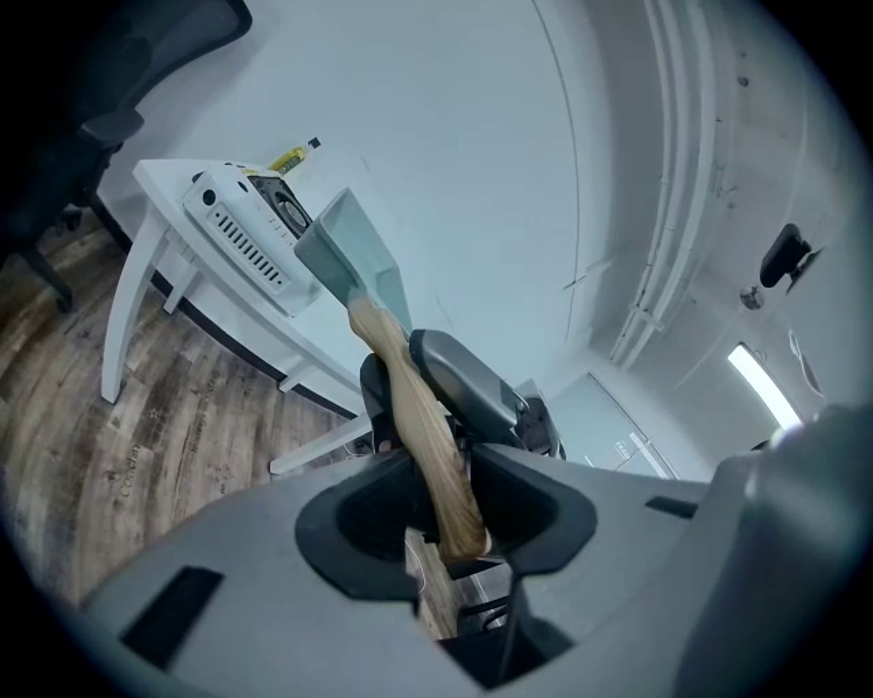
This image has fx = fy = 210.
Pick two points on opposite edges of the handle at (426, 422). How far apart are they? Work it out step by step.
Physical size ≈ 2.5 cm
Edges: (398, 434), (444, 416)
Apparent size = sqrt((444 - 398)^2 + (434 - 416)^2) = 49 px
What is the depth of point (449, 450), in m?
0.09
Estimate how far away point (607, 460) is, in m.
1.76
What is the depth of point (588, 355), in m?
2.43
